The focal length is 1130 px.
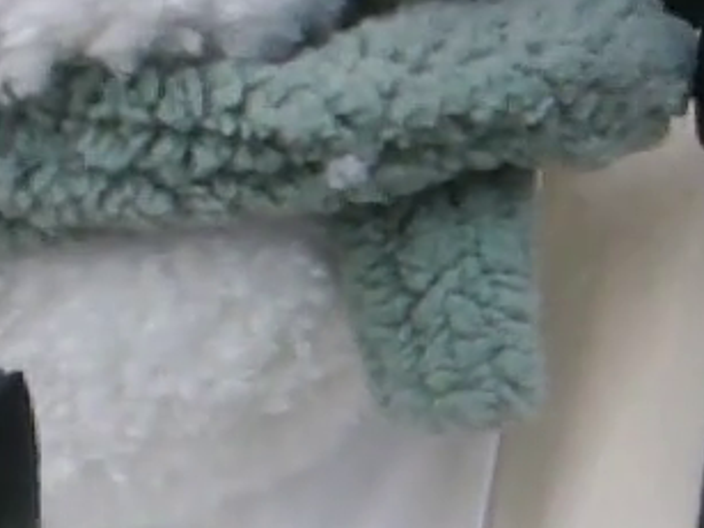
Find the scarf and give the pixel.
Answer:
(232, 125)

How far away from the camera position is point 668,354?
25.4 centimetres

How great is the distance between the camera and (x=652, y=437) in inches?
9.70

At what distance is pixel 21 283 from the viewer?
0.181 meters

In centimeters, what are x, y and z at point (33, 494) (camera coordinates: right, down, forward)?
(-3.4, 2.5, 12.4)

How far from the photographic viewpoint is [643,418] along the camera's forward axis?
9.77 inches

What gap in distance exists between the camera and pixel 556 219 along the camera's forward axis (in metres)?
0.270

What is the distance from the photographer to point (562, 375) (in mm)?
254

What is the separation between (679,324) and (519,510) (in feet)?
0.186

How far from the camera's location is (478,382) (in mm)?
155

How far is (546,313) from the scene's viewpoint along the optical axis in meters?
0.260

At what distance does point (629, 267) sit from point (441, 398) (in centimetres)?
12.0

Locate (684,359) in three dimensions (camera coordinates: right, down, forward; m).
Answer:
(0.075, 0.021, 0.253)
